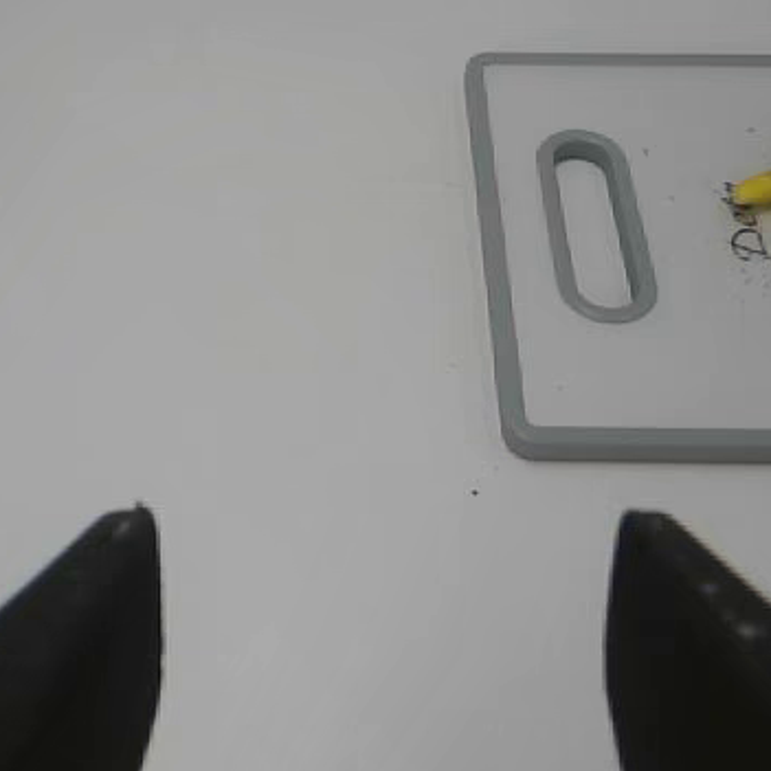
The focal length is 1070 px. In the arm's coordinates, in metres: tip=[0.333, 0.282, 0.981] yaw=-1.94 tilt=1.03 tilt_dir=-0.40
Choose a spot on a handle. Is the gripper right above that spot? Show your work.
Handle: at (580, 146)
Spot straight below the gripper: below the image
Offset right in the image: about 0.104 m
Offset up in the image: about 0.313 m
Image right, in the arm's axes = (cos(yaw), sin(yaw)) = (cos(-1.94), sin(-1.94)) = (-0.361, -0.933)
Image up, in the arm's axes = (-sin(yaw), cos(yaw)) = (0.933, -0.361)
Move = offset right * image right + offset up * image up = 0.104 * (-0.361, -0.933) + 0.313 * (0.933, -0.361) = (0.254, -0.210) m
Goal = tip + move = (0.333, 0.282) + (0.254, -0.210) = (0.587, 0.072) m
Length of the move = sqrt(0.254^2 + (-0.210)^2) = 0.330 m
Lined up (within 0.02 m)? 0.330 >= 0.02, so no
